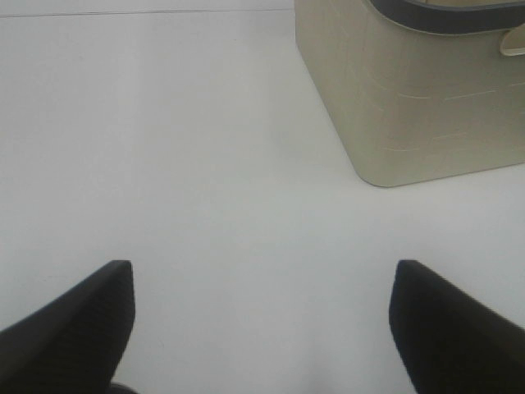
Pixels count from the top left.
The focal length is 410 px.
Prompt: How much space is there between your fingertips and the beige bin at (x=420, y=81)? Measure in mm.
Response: around 263mm

